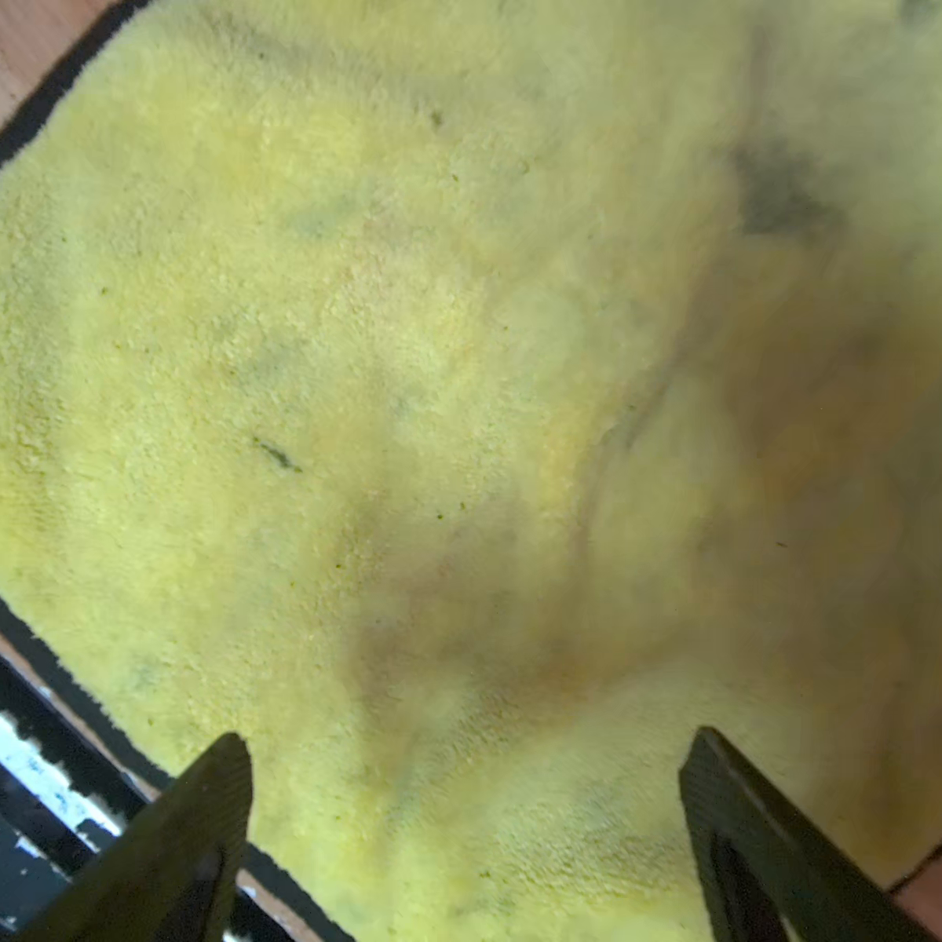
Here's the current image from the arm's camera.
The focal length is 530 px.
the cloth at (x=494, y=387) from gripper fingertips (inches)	3.0
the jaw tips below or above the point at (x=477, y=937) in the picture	above
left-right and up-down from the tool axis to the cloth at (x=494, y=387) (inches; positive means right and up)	(0.2, 1.8)
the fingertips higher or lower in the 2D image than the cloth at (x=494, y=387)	lower
